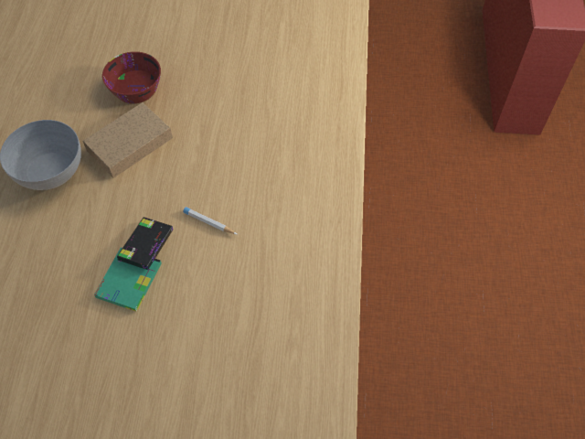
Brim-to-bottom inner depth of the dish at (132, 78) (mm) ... 35
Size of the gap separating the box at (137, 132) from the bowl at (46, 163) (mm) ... 13
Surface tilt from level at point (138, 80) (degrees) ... 0
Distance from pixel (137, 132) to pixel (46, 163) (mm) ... 167
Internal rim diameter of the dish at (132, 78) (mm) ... 103
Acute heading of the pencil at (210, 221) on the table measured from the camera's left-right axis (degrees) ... 28
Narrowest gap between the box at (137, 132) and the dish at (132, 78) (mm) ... 15
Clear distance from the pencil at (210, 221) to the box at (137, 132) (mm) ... 136
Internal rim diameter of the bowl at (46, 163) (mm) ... 127
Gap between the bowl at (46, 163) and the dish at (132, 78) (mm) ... 114
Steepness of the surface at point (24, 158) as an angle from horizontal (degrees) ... 50
